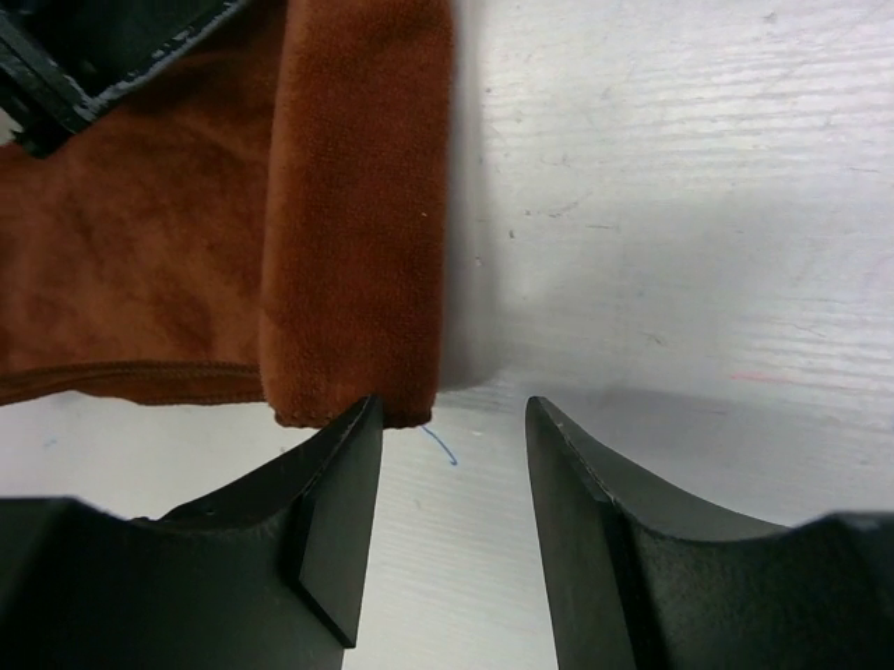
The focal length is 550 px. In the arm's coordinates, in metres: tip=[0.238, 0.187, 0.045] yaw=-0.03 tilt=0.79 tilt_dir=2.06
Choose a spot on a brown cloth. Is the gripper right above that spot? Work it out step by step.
Brown cloth: pixel (231, 243)
Going straight down, the gripper lands at: (505, 376)
Gap right in the image ≈ -0.099 m
Gap up in the image ≈ 0.042 m
Image right, in the arm's axes = (cos(yaw), sin(yaw)) = (cos(-0.03), sin(-0.03)) = (1.000, -0.030)
Image up, in the arm's axes = (-sin(yaw), cos(yaw)) = (0.030, 1.000)
Move = gap right · image right + gap up · image up = -0.099 · (1.000, -0.030) + 0.042 · (0.030, 1.000) = (-0.098, 0.045) m
Target = tip + move = (0.238, 0.187) + (-0.098, 0.045) = (0.140, 0.232) m
Length of the move = √((-0.098)² + 0.045²) = 0.108 m
Lined up (within 0.02 m)? 0.108 ≥ 0.02, so no
